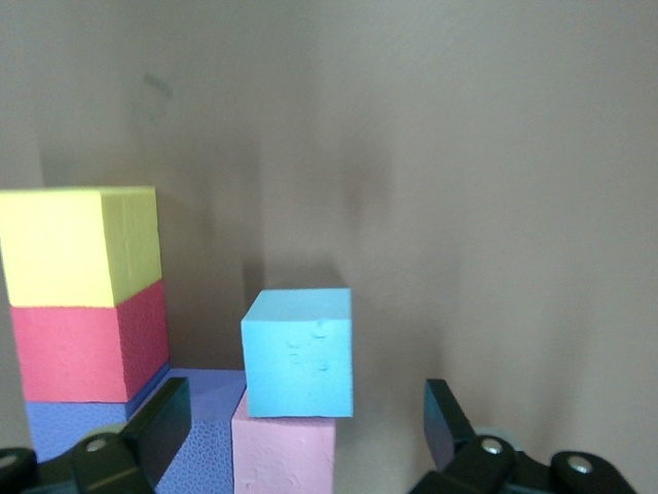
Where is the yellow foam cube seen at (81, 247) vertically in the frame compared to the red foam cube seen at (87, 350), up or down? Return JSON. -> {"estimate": "up"}
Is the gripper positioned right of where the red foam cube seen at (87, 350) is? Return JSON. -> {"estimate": true}
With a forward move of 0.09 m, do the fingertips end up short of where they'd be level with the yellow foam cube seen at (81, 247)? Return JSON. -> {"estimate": false}
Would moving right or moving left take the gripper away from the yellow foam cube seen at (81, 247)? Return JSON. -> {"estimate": "right"}
